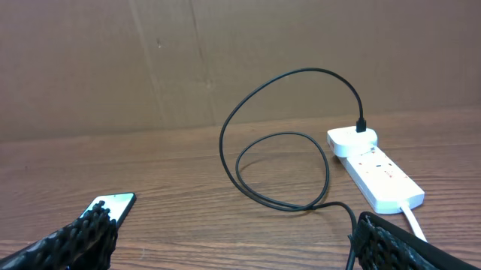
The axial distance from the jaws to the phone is 24.3 centimetres.
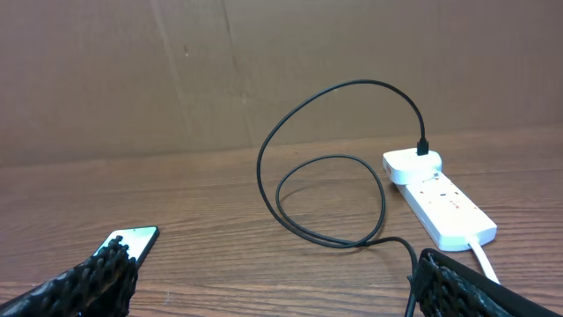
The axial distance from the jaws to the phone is 24.3 centimetres.
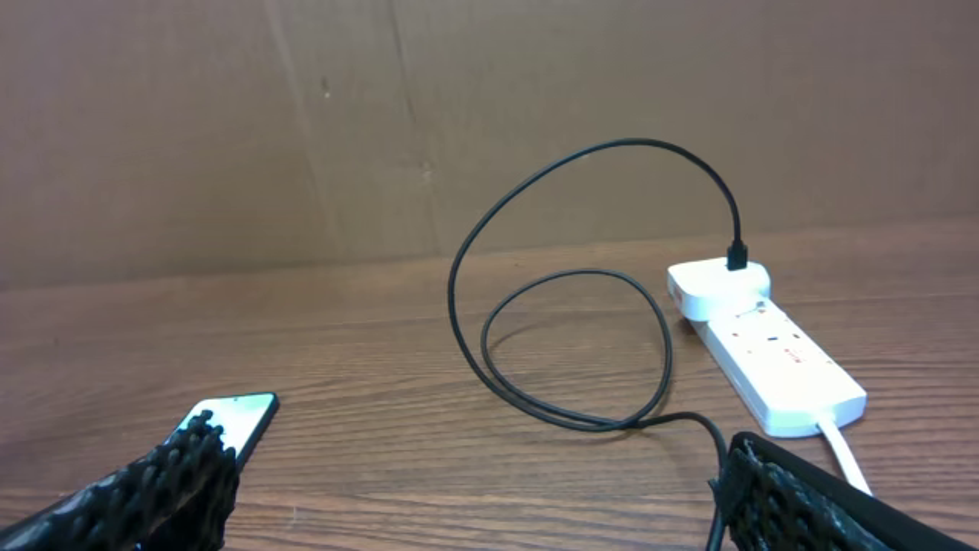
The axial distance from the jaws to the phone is 24.3 centimetres.
